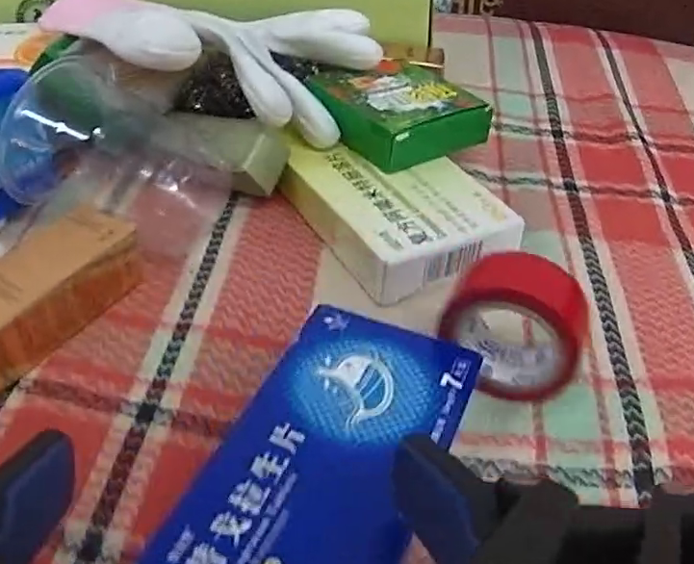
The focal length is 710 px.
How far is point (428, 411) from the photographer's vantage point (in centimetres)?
19.1

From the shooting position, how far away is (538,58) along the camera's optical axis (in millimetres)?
436

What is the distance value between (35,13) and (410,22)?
223 mm

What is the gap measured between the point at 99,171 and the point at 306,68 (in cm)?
10.9

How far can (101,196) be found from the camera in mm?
265

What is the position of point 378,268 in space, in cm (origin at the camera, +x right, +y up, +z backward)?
(1.1, 0.5, -25.1)

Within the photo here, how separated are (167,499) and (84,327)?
8.0 cm

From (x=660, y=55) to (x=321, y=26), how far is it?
0.899 feet

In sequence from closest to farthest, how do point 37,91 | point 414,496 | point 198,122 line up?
point 414,496
point 37,91
point 198,122

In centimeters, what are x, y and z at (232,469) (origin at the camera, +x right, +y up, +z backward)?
(-2.8, -4.7, -17.3)

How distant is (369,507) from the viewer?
0.540ft

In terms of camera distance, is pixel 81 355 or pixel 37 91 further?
pixel 37 91

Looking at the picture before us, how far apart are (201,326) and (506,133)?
0.206 metres

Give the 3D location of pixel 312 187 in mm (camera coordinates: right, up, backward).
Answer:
(-13, 37, -280)

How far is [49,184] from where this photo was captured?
0.846 ft

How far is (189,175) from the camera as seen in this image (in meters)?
0.278

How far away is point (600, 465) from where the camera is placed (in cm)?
20.8

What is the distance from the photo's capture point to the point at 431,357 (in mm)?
205

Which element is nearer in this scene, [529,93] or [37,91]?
[37,91]

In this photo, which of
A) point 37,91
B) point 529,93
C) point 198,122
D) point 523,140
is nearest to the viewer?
point 37,91

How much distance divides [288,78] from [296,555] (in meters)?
0.207

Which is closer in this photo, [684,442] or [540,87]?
[684,442]

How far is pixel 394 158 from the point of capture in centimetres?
28.8
